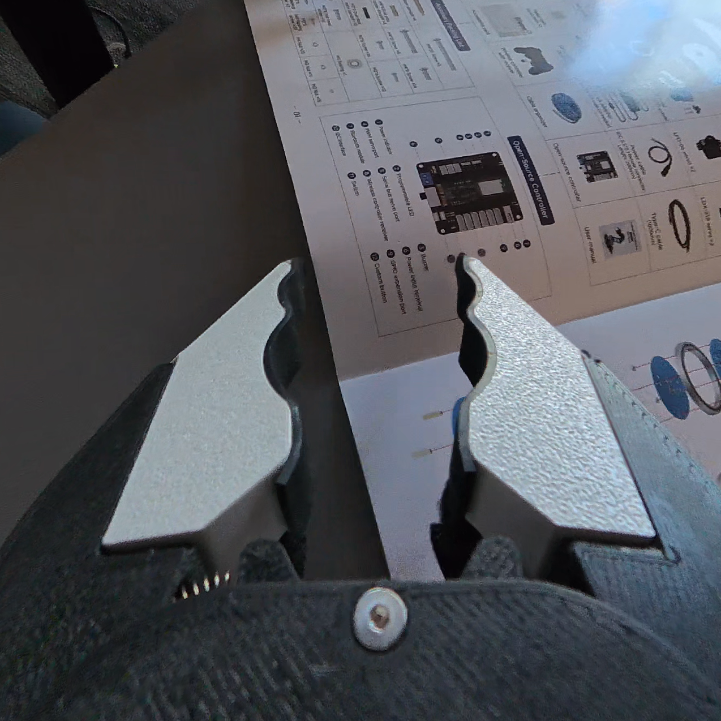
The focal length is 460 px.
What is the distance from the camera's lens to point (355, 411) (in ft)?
0.507

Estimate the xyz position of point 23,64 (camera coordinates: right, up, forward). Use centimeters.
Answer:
(-76.5, 68.0, 100.6)

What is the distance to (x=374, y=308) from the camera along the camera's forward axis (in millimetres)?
155

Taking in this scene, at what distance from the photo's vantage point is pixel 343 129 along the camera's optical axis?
169 millimetres

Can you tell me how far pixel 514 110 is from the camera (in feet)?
0.565

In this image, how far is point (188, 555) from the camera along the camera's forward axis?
6.6 cm

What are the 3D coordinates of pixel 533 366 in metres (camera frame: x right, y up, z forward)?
(0.035, -0.001, 0.090)

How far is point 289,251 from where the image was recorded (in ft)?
0.540

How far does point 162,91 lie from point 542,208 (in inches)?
6.14

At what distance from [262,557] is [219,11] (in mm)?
221

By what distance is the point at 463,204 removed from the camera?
0.530 feet

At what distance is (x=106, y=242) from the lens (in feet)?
0.516

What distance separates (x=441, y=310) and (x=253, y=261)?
0.227 feet

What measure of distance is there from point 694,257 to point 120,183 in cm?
22.7

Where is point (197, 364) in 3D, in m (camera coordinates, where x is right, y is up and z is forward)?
(-0.032, 0.000, 0.095)

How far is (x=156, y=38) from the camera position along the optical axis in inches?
7.00

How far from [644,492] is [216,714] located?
6.1 centimetres
